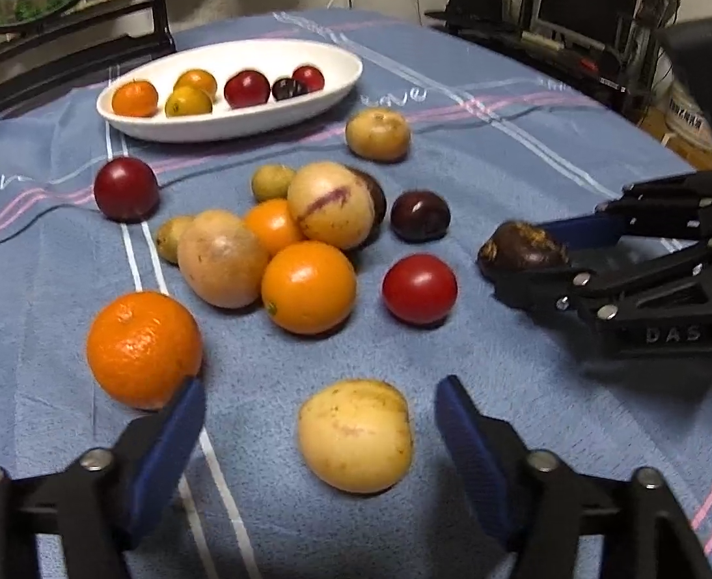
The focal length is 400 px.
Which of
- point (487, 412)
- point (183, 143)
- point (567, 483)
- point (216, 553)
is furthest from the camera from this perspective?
point (183, 143)

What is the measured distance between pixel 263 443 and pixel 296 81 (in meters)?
0.29

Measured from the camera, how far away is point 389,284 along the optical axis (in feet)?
0.55

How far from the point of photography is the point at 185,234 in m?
0.16

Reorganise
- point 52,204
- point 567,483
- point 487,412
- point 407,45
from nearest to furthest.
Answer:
point 567,483 → point 487,412 → point 52,204 → point 407,45

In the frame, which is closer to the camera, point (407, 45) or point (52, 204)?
point (52, 204)

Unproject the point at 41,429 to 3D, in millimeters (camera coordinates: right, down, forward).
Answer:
(-124, 58, 117)

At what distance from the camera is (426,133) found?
299 millimetres

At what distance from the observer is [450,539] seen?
4.28 inches

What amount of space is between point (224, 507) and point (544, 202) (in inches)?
9.91

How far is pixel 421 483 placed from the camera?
0.12 m

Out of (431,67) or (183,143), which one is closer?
(183,143)

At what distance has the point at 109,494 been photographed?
61 millimetres

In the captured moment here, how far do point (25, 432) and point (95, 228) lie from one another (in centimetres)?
13.6

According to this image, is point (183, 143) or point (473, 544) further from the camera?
point (183, 143)

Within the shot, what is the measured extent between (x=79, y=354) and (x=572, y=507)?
18.8 centimetres

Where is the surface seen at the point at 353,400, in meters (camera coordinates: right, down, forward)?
(-0.001, 0.033, 0.115)

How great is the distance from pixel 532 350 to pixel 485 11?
133.9cm

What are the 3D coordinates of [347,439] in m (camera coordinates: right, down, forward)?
(-0.002, 0.042, 0.106)

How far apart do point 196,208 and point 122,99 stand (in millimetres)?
164

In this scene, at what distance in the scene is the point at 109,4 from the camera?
0.73 meters

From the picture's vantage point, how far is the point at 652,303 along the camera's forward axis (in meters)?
0.11

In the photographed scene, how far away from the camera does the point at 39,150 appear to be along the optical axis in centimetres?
27.7
